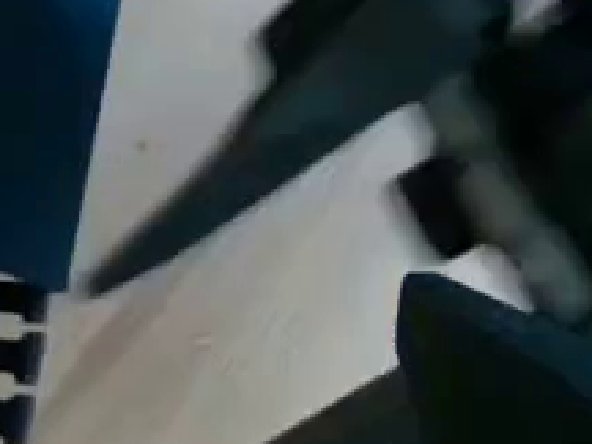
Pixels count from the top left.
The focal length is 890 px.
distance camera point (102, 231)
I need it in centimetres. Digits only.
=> 27.8
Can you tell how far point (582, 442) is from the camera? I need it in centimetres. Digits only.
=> 7.8
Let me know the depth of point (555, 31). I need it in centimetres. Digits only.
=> 18.8
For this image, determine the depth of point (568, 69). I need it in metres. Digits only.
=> 0.185
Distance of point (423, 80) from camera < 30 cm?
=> yes
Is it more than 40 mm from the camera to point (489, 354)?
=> yes
